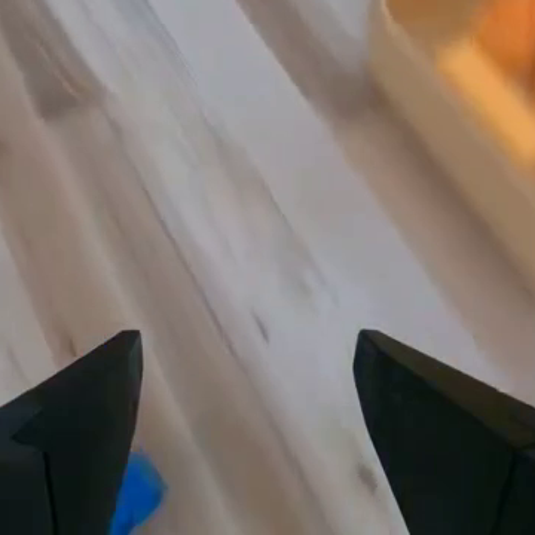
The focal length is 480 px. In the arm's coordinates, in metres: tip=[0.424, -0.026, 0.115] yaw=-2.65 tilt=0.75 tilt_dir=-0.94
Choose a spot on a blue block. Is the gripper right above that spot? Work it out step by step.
Blue block: pixel (143, 488)
Spot straight below the gripper: (262, 405)
Offset right in the image ≈ -0.046 m
Offset up in the image ≈ -0.033 m
Image right, in the arm's axes = (cos(yaw), sin(yaw)) = (cos(-2.65), sin(-2.65)) = (-0.882, -0.472)
Image up, in the arm's axes = (-sin(yaw), cos(yaw)) = (0.472, -0.882)
Move = offset right · image right + offset up · image up = -0.046 · (-0.882, -0.472) + (-0.033) · (0.472, -0.882) = (0.025, 0.051) m
Goal = tip + move = (0.424, -0.026) + (0.025, 0.051) = (0.449, 0.025) m
Distance to move = √(0.025² + 0.051²) = 0.057 m
Lined up (within 0.02 m)? 0.057 ≥ 0.02, so no
